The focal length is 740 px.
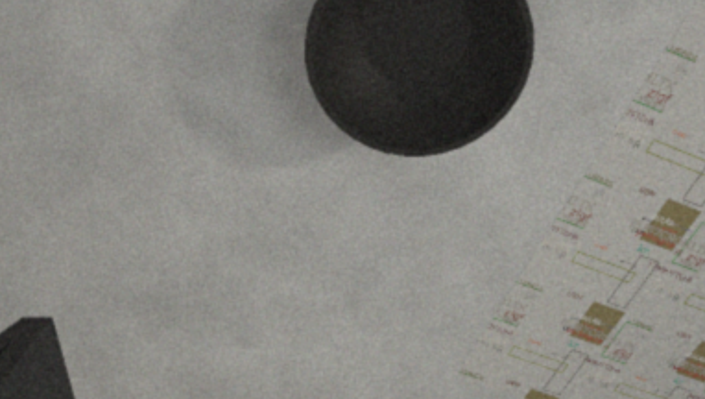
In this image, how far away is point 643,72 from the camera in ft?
1.089

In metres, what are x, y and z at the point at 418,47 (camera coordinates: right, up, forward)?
(0.029, 0.067, 0.324)

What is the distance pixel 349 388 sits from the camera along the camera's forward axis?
1.407 ft

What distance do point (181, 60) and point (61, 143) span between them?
0.075 meters

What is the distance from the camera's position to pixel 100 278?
0.393 meters

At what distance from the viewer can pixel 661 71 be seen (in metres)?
0.331

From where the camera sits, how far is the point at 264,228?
376 millimetres

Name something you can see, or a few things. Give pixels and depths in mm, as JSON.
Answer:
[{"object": "bowl", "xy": [419, 45], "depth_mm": 323}]

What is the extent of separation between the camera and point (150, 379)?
429 millimetres

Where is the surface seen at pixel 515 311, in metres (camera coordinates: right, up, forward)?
(0.088, -0.060, 0.399)

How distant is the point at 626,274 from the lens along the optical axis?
385mm

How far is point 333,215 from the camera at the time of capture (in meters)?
0.371
